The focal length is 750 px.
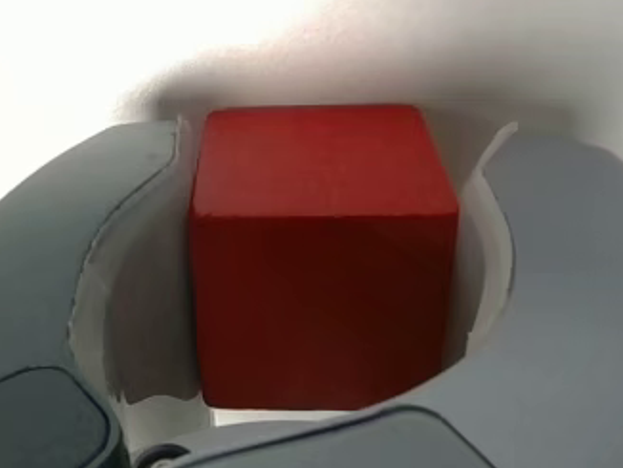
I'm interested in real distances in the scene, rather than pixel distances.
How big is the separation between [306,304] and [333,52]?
0.050m

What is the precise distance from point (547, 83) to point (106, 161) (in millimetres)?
84

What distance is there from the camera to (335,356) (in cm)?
12.2

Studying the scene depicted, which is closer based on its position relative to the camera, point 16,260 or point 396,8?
point 16,260

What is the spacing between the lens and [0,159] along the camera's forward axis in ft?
0.487

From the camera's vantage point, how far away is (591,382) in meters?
0.070

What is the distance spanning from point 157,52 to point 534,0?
0.068 meters

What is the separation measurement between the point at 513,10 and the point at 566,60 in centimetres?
1.4

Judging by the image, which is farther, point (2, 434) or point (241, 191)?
point (241, 191)

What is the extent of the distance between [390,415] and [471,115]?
0.093 meters

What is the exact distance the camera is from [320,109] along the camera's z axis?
143 mm

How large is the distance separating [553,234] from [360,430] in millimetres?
37

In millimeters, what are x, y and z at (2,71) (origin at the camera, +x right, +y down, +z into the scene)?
(-60, -32, 138)

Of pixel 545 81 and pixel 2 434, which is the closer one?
pixel 2 434

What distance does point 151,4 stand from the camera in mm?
133

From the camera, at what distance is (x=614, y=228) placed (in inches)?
3.54

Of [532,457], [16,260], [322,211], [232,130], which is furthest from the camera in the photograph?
[232,130]

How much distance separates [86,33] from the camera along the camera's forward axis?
0.443 feet

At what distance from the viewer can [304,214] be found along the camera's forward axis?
0.110 meters

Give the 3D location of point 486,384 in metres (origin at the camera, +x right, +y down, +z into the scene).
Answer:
(0.015, 0.013, 0.069)

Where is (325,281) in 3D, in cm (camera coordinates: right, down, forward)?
(0.2, 0.7, 11.5)

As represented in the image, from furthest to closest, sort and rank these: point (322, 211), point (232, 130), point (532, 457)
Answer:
1. point (232, 130)
2. point (322, 211)
3. point (532, 457)

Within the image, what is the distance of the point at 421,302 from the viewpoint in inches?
4.64
